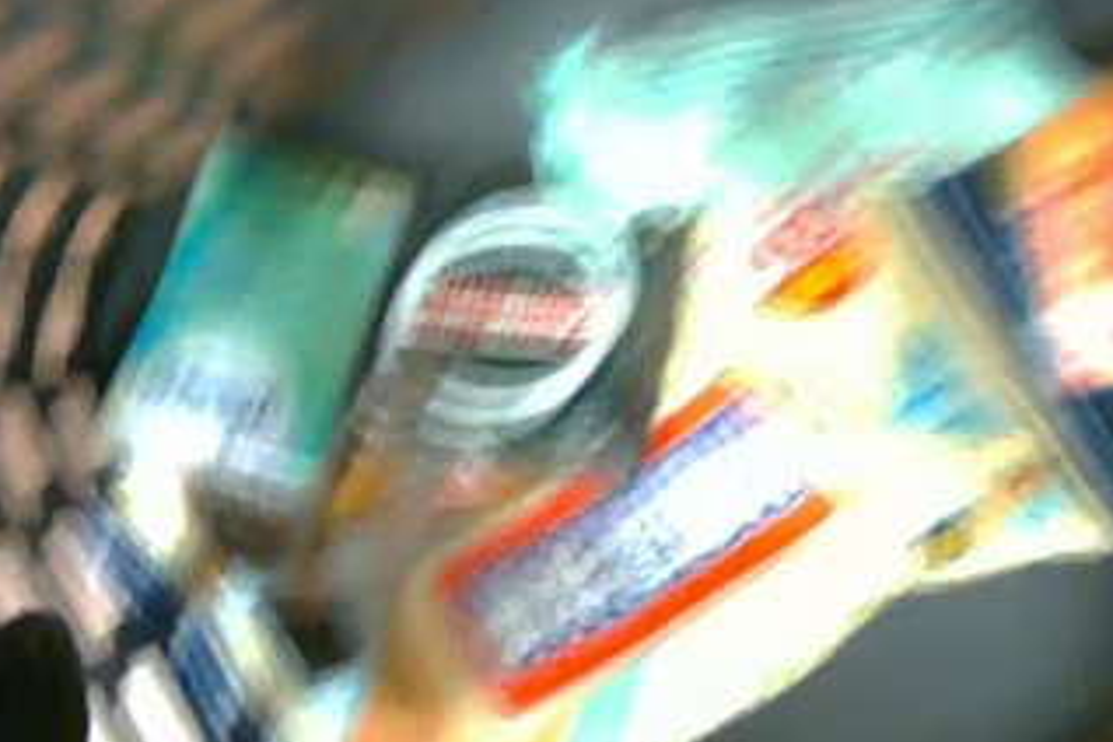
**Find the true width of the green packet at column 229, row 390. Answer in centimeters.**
roughly 4.9 cm

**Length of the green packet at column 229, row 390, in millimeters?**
My estimate is 88 mm.

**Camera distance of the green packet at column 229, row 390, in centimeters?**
About 26.3 cm.

